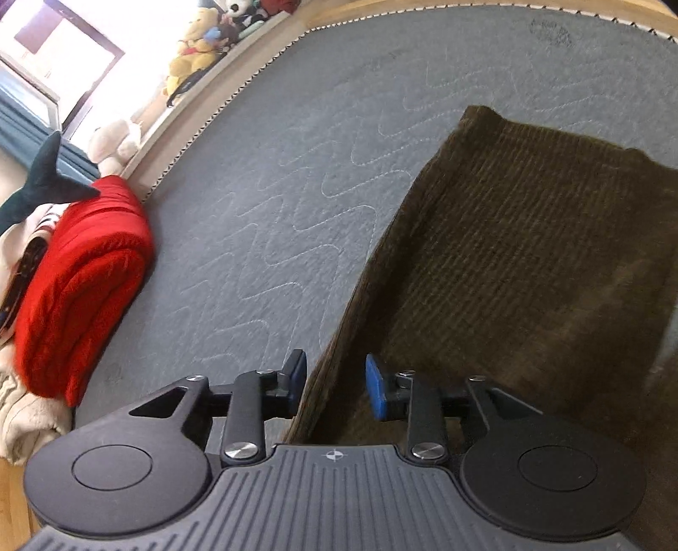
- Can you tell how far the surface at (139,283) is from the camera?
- Around 25in.
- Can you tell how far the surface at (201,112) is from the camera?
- Around 37in.
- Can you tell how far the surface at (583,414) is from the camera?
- Around 4in.
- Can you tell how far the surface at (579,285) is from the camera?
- Around 5in.
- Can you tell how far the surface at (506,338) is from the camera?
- Around 5in.
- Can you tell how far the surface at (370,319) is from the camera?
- Around 7in.
